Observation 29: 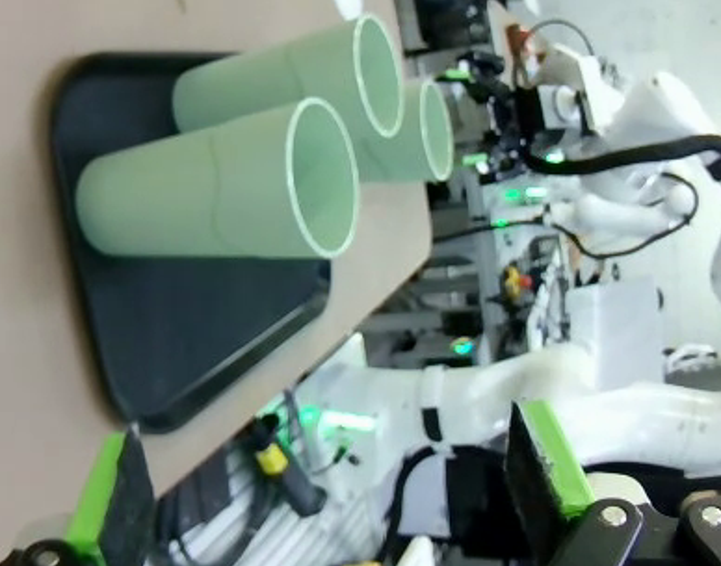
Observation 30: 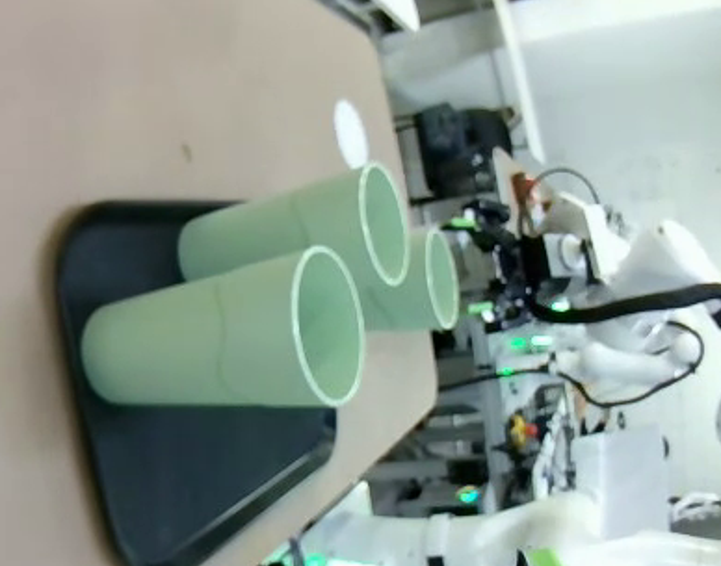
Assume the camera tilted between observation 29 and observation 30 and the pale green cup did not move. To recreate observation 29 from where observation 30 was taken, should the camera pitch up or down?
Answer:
down
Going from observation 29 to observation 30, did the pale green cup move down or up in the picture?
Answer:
down
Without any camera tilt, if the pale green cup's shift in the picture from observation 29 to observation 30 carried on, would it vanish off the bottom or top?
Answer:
bottom
